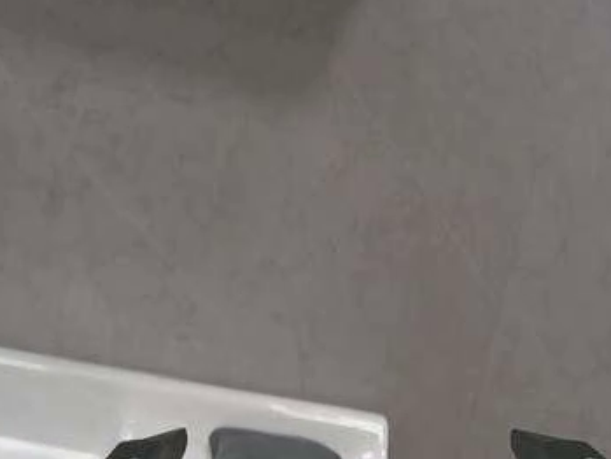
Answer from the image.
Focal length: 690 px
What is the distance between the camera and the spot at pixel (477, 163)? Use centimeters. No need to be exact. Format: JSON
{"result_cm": 56}
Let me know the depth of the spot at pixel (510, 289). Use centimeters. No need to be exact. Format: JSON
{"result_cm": 58}
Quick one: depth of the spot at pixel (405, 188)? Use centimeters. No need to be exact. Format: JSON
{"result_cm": 56}
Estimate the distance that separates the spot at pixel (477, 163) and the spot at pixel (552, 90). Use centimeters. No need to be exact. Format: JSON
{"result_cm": 8}
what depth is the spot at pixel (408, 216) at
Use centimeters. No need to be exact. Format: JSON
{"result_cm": 57}
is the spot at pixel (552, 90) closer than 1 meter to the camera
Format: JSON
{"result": true}
